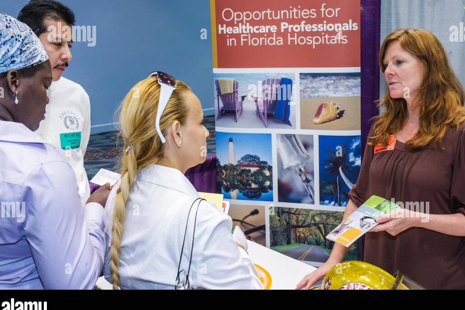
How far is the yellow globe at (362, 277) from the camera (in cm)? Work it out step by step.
Endpoints: (322, 279), (396, 279)
True size ≈ 22.1 cm
Size in pixels = 396 − 322 = 74 px
Focal length ≈ 410 px
Distance = focal length × true size / size in pixels = 410 × 22.1 / 74 = 122.4 cm
